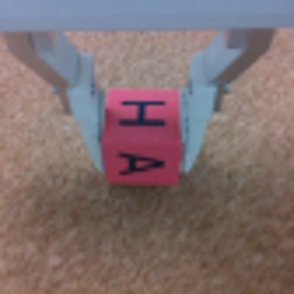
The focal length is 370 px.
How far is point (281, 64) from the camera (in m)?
0.246
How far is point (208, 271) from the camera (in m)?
0.168
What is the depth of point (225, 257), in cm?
17.1
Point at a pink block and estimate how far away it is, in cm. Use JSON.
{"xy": [141, 141], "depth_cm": 16.5}
